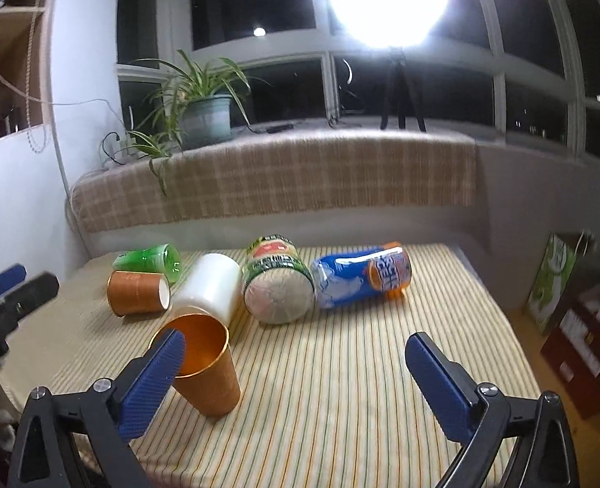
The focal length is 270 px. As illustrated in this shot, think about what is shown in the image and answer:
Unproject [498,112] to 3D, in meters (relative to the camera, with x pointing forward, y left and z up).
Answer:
(0.991, -1.061, 0.703)

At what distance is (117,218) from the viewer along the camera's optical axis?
0.529 meters

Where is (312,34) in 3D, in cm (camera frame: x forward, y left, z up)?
(90.5, -6.1, 92.1)

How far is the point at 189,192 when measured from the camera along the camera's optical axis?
1.604ft

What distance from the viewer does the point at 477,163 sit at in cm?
41.8

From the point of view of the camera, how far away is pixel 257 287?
0.952 feet

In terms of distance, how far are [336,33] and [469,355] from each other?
1.243 metres

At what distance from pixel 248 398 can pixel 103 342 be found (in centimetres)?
24.3

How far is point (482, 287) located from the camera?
0.338 m

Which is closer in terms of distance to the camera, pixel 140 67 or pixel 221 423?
pixel 221 423

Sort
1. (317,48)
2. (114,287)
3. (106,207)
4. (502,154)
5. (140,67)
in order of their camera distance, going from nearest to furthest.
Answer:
1. (114,287)
2. (502,154)
3. (106,207)
4. (140,67)
5. (317,48)

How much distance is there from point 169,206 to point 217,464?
481 millimetres

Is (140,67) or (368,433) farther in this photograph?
(140,67)

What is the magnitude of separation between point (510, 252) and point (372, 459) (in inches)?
23.63

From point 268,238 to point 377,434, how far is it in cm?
27.4

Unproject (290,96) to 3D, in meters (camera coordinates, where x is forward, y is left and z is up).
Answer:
(1.105, 0.041, 0.684)

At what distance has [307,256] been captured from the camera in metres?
0.478

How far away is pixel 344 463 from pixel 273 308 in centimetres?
19.1

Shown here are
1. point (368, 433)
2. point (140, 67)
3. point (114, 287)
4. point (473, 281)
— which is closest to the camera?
point (368, 433)

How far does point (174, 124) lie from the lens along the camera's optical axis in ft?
1.354

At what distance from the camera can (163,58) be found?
0.934m

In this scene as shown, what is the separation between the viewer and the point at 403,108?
0.494m

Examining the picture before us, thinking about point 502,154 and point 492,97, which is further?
point 492,97
